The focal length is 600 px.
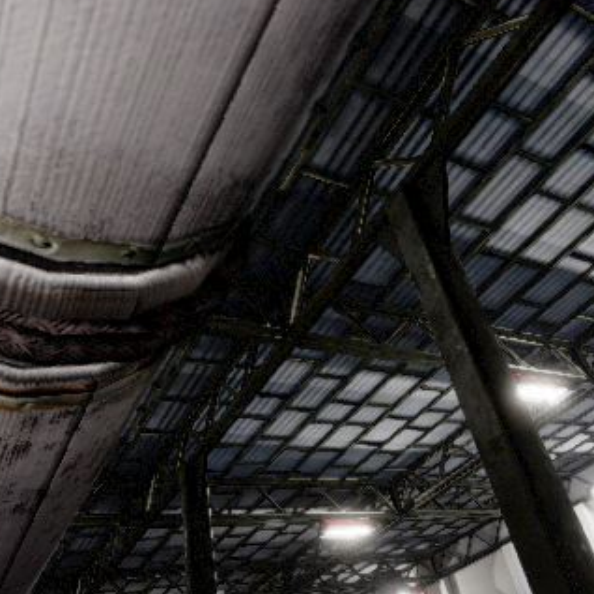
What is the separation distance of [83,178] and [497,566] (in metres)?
27.0

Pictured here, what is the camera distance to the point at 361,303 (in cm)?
1081

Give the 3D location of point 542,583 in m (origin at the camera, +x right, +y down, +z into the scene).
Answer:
(1.93, 2.25, 4.57)

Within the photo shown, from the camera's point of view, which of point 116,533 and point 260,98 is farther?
point 116,533

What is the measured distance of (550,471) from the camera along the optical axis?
503 cm

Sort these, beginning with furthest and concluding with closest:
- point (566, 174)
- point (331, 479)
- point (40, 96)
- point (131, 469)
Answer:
point (331, 479)
point (131, 469)
point (566, 174)
point (40, 96)

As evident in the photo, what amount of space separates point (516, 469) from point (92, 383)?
4864 mm

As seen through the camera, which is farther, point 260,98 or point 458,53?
point 458,53

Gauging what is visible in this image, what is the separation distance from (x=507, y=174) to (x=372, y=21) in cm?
349

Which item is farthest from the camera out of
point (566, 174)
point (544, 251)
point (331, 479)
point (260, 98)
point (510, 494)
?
point (331, 479)

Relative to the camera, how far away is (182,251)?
0.67 m

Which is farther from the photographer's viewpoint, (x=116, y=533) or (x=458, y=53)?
(x=116, y=533)

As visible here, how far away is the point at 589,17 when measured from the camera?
7.05 meters

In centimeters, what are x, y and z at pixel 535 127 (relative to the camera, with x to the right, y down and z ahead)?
(338, -239, 826)

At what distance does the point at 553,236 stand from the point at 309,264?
14.7ft

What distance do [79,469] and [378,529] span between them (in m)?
19.1

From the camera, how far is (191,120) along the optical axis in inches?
20.4

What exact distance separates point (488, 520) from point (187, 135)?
2676cm

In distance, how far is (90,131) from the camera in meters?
0.50

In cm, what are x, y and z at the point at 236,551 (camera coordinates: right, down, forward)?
(-208, 900, 2124)

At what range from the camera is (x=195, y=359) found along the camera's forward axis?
11.4 meters

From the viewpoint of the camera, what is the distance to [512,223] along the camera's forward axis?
9899mm

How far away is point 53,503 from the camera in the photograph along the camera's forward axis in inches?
44.4
